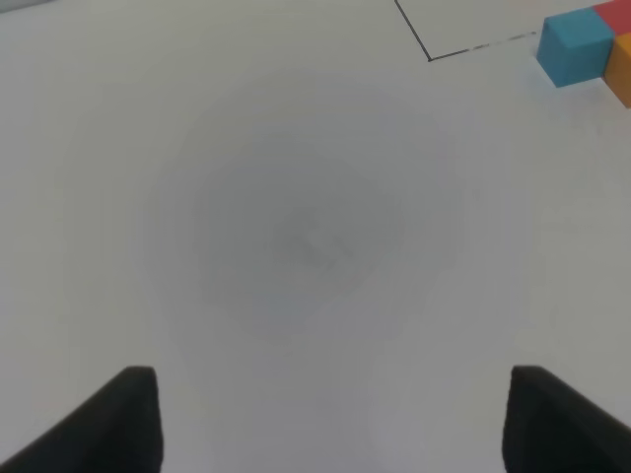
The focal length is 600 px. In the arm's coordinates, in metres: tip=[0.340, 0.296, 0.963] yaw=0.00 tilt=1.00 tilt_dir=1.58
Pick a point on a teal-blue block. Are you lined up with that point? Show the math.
Teal-blue block: at (576, 46)
Spot straight below the gripper: below the picture
Offset right in the picture ≈ 0.174 m
Offset up in the picture ≈ 0.301 m
Picture right, in the arm's axes = (cos(yaw), sin(yaw)) = (cos(0.00), sin(0.00)) = (1.000, 0.000)
Picture up, in the arm's axes = (-sin(yaw), cos(yaw)) = (0.000, 1.000)
Move = offset right × picture right + offset up × picture up = 0.174 × (1.000, 0.000) + 0.301 × (0.000, 1.000) = (0.174, 0.301) m
New position = tip + move = (0.340, 0.296) + (0.174, 0.301) = (0.514, 0.597) m
Distance to move = √(0.174² + 0.301²) = 0.348 m
Lined up (within 0.02 m)? 0.348 ≥ 0.02, so no
